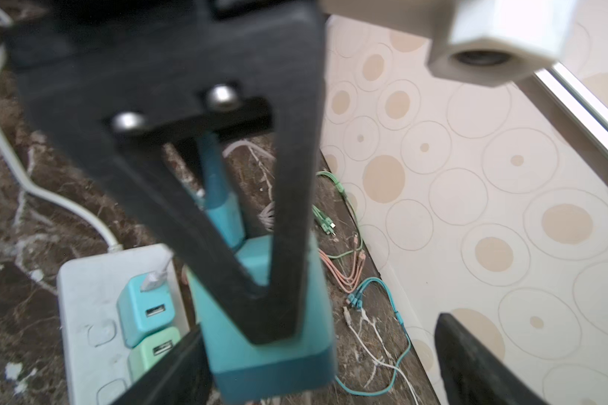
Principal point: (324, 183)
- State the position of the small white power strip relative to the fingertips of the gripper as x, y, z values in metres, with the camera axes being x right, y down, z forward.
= -0.194, 0.023, 0.114
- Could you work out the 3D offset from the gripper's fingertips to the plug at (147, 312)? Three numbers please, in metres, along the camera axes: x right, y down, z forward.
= -0.133, 0.039, 0.092
